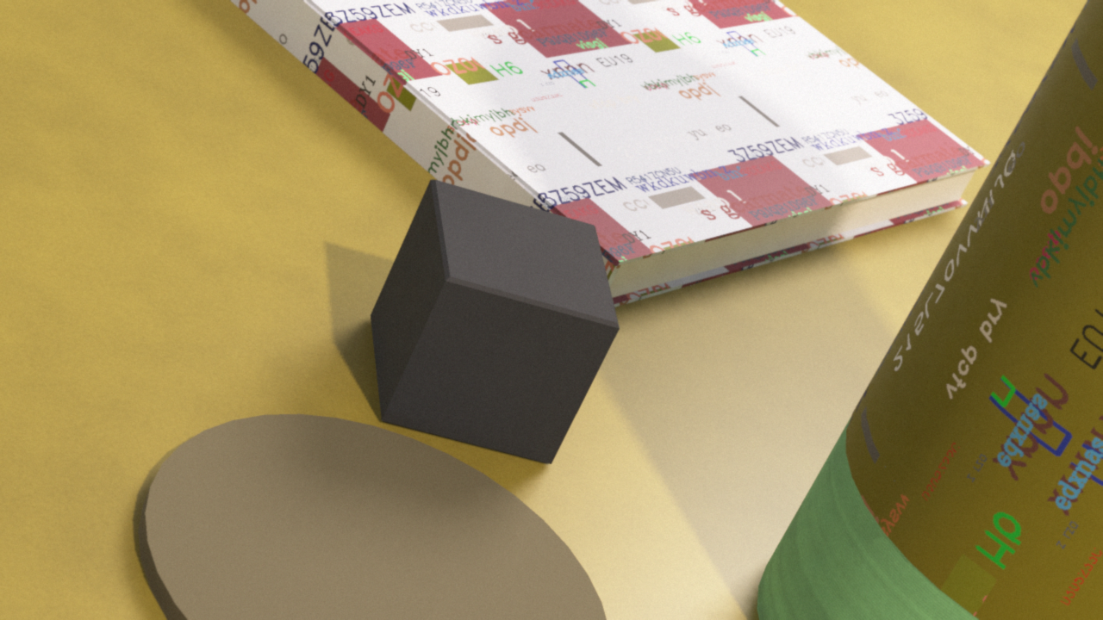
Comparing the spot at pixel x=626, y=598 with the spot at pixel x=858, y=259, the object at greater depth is the spot at pixel x=858, y=259.
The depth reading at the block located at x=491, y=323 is 51.4 centimeters.
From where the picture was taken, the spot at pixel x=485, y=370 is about 52.0 centimeters away.
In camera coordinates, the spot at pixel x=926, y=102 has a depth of 76.0 centimeters.
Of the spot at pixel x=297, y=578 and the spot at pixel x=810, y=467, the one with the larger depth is the spot at pixel x=810, y=467.
